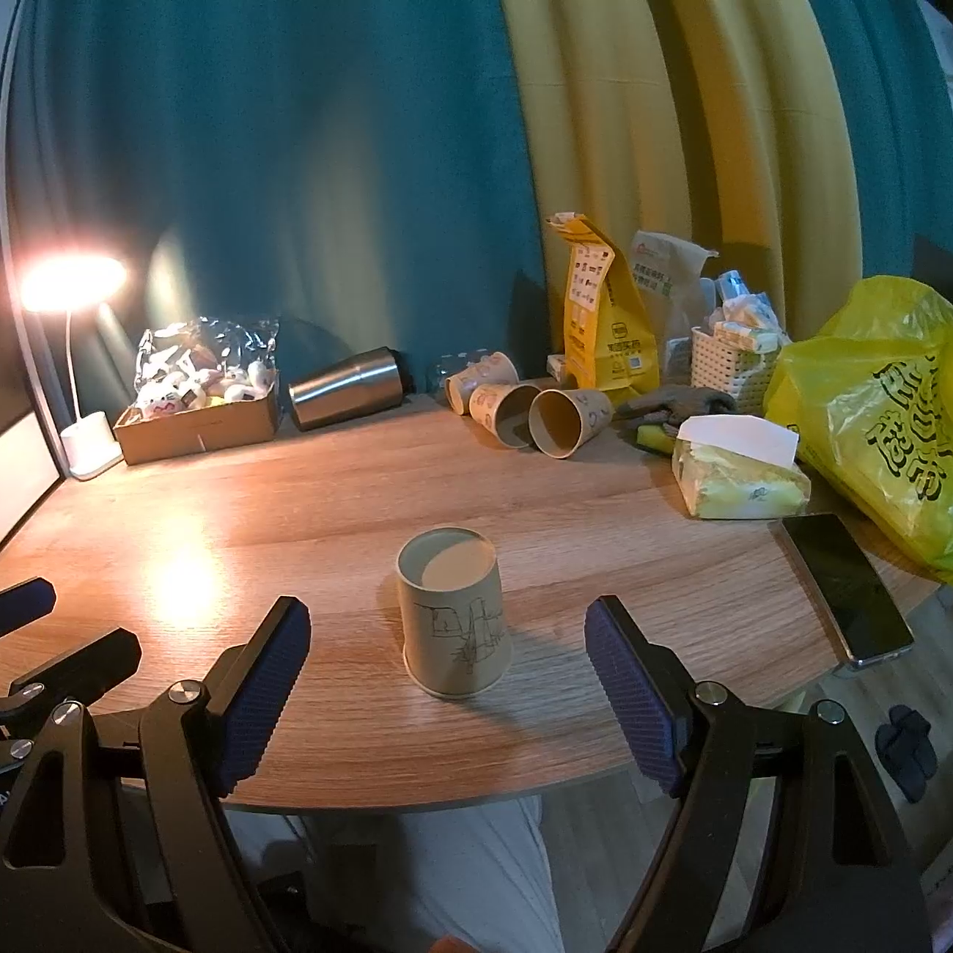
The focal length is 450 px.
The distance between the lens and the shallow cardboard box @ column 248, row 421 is 57.2 centimetres.
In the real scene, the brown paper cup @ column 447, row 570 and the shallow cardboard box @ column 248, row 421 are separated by 45.4 centimetres, point to point.
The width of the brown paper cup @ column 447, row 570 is 5.4 centimetres.
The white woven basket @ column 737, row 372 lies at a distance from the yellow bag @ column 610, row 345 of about 16.0 centimetres.
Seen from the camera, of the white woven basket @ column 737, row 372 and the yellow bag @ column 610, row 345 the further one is the yellow bag.
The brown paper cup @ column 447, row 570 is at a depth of 23.4 centimetres.
